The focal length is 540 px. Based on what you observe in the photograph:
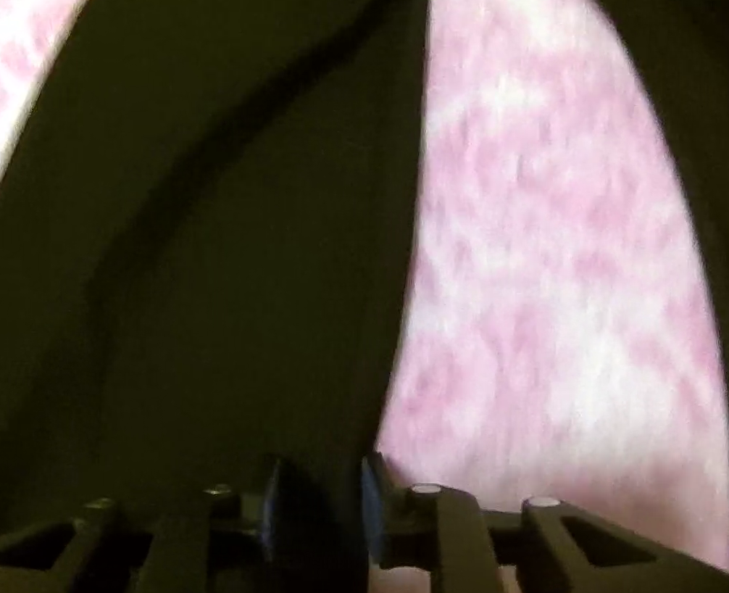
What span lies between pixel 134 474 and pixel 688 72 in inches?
11.56

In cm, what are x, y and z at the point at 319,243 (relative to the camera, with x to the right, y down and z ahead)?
(-1.6, -2.0, 20.0)

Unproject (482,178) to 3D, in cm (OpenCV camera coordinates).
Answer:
(4.6, -4.6, 20.5)

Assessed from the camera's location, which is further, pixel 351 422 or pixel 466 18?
pixel 466 18

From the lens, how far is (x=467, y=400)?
173 mm

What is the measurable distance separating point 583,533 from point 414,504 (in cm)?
3.6

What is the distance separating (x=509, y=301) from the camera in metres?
0.185

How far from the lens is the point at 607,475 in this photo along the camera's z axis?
15.8 cm

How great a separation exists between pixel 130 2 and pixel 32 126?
10.2cm

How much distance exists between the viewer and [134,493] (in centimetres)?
16.5

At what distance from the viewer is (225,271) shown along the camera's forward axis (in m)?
0.200

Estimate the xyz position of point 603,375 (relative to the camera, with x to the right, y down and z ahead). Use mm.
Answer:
(82, 25, 171)

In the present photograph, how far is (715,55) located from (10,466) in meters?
0.369

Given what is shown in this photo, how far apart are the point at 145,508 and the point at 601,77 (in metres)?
0.260

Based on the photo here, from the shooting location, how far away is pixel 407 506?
108 millimetres

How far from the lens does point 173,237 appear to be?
207 mm

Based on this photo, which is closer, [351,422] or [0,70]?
[351,422]

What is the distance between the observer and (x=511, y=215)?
19.8 cm

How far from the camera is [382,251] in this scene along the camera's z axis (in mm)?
196

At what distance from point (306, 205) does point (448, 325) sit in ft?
0.236

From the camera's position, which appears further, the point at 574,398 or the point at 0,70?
the point at 0,70
